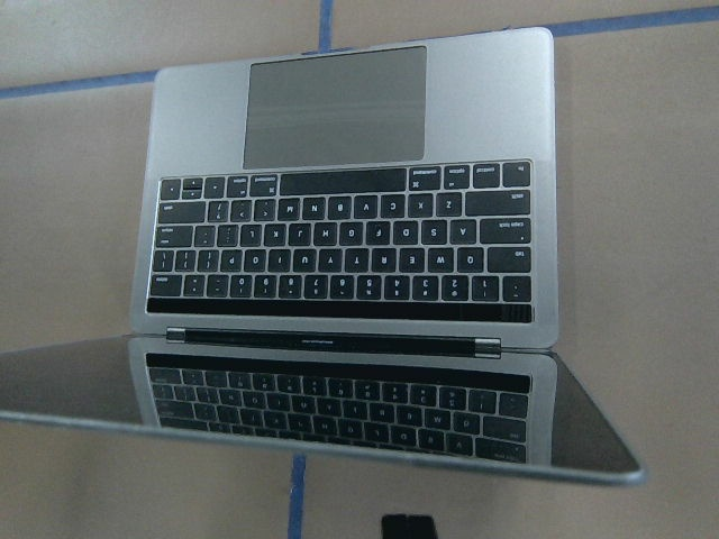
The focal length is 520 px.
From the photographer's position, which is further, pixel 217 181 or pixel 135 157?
pixel 135 157

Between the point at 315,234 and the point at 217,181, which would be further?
the point at 217,181

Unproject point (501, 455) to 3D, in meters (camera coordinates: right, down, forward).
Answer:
(0.037, 0.049, 0.135)

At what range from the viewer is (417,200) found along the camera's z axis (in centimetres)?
35.2

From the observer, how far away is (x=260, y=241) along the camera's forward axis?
0.377 m

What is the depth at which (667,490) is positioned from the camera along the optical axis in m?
0.295

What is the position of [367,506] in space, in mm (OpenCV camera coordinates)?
(5, 155, 335)

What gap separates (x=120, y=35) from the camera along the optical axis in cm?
45.3

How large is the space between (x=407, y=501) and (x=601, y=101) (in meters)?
0.287

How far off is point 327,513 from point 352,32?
34.6cm

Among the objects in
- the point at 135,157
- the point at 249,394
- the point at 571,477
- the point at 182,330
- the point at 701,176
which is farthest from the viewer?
the point at 135,157

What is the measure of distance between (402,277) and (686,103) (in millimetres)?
210

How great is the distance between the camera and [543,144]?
33.6 cm

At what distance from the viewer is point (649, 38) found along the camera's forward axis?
33.8 cm

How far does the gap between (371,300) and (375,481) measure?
0.117 meters

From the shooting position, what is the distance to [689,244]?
0.313 metres

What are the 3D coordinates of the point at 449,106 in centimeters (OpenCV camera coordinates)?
(6.1, -11.1, 35.8)

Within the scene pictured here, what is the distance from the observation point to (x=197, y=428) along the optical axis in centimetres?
15.1

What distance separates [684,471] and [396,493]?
0.554 ft

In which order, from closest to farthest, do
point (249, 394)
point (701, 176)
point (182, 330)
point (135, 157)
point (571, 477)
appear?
point (571, 477), point (249, 394), point (701, 176), point (182, 330), point (135, 157)

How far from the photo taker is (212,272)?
15.08 inches

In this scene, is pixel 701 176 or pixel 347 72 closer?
pixel 701 176

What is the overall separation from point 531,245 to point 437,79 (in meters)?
0.134
